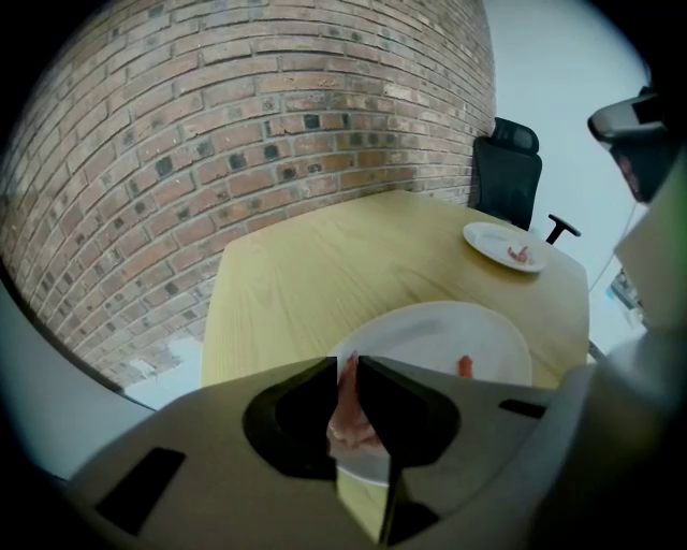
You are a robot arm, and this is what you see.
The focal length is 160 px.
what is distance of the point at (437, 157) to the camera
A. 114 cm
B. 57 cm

B

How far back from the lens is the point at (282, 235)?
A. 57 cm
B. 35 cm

B

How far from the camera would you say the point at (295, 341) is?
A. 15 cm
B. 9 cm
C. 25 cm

A

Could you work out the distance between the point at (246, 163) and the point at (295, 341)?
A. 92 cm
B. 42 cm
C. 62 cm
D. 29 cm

B

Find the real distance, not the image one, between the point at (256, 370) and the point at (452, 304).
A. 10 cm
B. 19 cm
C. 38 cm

B

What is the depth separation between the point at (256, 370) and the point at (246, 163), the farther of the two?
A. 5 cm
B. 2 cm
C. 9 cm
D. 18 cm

D

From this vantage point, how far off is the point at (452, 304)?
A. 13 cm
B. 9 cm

A

